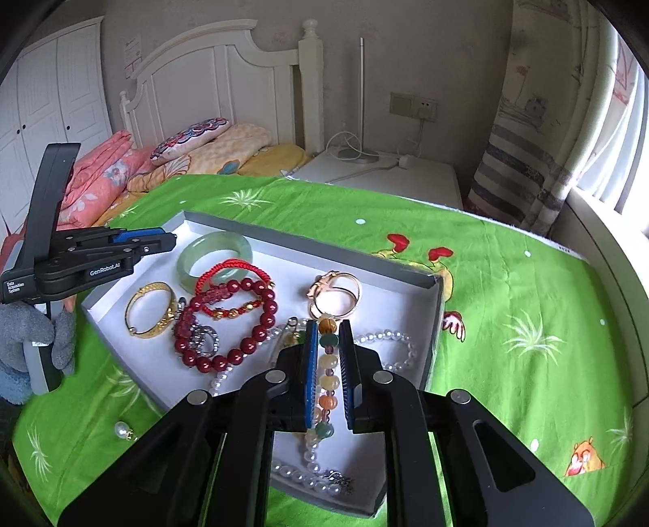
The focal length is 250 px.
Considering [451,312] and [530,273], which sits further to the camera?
[530,273]

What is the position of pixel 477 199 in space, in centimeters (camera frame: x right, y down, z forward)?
(41.6, -18.9, 58.3)

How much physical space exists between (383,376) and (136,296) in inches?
9.27

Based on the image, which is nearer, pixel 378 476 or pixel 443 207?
pixel 378 476

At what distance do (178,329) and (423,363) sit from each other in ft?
0.55

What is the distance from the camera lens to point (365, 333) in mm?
175

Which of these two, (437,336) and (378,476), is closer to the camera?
(378,476)

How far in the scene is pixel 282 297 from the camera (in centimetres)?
20.3

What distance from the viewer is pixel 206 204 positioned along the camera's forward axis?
0.32 metres

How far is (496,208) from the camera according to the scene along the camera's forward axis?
0.54 metres

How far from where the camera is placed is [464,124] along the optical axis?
69.9cm

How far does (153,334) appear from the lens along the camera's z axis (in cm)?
16.9

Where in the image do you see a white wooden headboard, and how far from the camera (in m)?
(226, 77), 0.811 m

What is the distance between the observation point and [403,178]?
0.70m

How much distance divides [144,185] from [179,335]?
983 millimetres

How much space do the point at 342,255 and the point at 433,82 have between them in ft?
2.80

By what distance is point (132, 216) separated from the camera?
1.074 ft

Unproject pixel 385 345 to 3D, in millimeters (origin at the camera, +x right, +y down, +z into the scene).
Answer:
(41, 54, 165)
